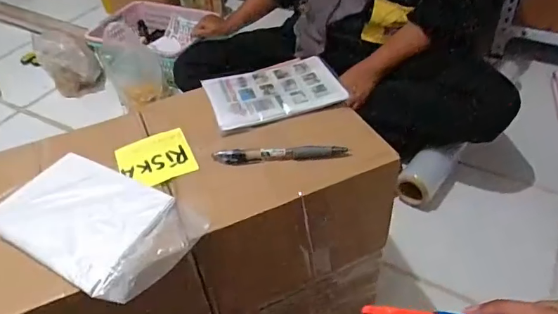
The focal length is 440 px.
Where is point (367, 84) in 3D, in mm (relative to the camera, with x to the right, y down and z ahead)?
(181, -148, 906)

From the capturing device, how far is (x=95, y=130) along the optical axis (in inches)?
20.45

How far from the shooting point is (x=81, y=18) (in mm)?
1559

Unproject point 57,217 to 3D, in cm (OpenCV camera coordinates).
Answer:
(-20.5, 5.5, 40.7)

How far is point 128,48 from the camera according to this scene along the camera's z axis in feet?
3.38

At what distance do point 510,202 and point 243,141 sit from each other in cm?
58.7

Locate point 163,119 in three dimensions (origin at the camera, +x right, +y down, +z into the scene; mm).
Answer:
(-135, -44, 516)

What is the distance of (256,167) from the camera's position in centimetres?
44.6

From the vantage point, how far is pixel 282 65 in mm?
584

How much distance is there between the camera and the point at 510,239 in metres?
0.79

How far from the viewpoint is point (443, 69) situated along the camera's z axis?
0.86 metres

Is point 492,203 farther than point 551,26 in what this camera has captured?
No

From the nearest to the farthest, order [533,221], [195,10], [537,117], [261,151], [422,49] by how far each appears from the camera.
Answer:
[261,151] → [533,221] → [422,49] → [537,117] → [195,10]

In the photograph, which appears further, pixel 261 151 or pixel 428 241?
pixel 428 241

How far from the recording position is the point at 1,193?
1.428 ft

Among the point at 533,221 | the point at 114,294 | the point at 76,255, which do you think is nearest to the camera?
the point at 114,294

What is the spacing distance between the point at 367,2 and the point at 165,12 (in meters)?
0.66

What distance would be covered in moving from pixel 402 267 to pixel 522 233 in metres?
0.25

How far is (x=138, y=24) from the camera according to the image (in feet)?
4.35

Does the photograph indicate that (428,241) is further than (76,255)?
Yes

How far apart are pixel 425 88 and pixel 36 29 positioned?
117.8cm

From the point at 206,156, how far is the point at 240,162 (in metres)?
0.04

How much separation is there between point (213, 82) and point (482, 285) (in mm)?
559
